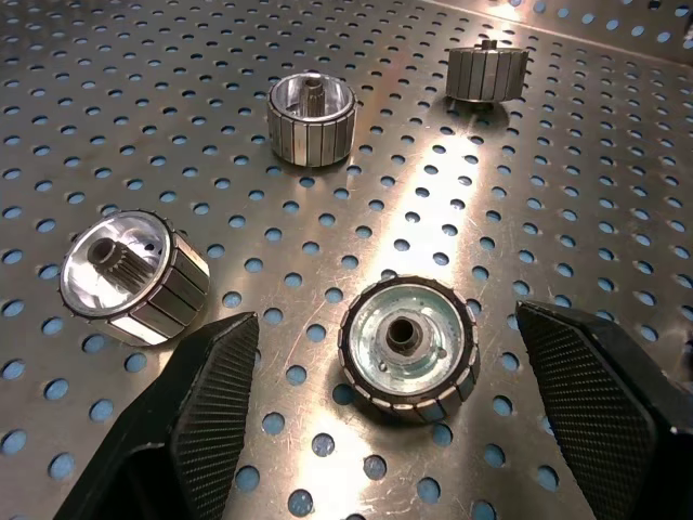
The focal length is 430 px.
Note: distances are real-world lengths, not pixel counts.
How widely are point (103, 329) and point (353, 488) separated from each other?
82mm

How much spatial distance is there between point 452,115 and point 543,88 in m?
0.07

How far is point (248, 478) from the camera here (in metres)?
0.11

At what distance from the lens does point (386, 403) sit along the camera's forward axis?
4.26 inches

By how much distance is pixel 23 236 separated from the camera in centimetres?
15.2

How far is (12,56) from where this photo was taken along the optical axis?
0.22 metres

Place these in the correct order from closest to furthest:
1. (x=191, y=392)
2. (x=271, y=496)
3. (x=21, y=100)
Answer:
(x=191, y=392) → (x=271, y=496) → (x=21, y=100)

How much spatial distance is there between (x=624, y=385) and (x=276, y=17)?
28.0 centimetres

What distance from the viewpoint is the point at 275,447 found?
0.12m

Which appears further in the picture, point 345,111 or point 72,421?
point 345,111

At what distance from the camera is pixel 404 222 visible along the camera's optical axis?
16.7 cm

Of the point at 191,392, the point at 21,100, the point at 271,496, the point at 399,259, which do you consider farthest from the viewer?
the point at 21,100

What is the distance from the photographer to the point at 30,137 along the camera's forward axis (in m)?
0.18

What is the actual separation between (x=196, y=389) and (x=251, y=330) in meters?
0.03

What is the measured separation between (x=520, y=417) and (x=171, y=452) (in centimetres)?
10.2

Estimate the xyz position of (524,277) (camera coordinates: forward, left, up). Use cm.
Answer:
(15.6, -6.5, -0.5)

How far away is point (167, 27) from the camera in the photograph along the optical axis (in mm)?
248

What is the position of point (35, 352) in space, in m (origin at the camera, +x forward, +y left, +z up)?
(0.128, 0.095, -0.027)

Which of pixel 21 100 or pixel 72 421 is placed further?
pixel 21 100

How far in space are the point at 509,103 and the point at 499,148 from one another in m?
0.04

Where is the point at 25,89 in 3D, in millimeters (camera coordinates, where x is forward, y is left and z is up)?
(203, 156, 85)

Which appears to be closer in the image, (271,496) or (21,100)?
(271,496)

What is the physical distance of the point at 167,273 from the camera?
4.66 inches
